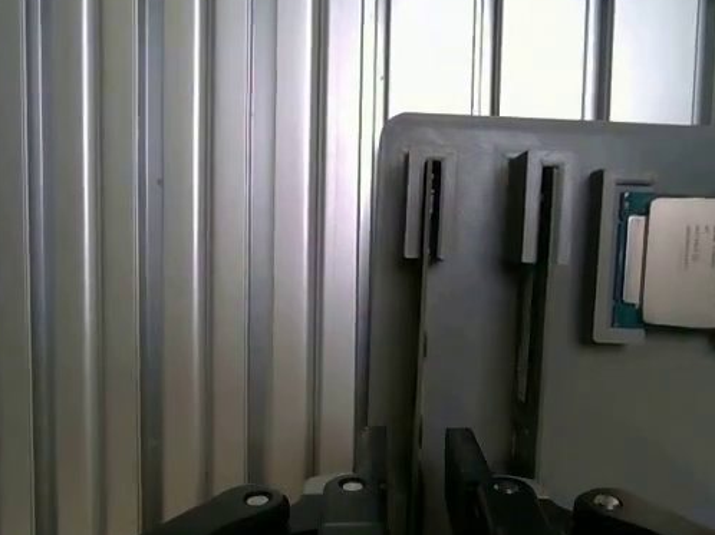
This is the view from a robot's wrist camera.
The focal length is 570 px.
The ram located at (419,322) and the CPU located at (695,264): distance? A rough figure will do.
4 inches.
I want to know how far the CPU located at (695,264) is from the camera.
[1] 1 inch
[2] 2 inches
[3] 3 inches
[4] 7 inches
[4]
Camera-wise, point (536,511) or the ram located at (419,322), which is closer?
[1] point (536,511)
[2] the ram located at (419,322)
[1]
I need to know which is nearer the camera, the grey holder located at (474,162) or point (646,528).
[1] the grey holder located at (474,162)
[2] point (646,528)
[2]
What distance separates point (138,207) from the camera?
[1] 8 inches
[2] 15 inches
[1]
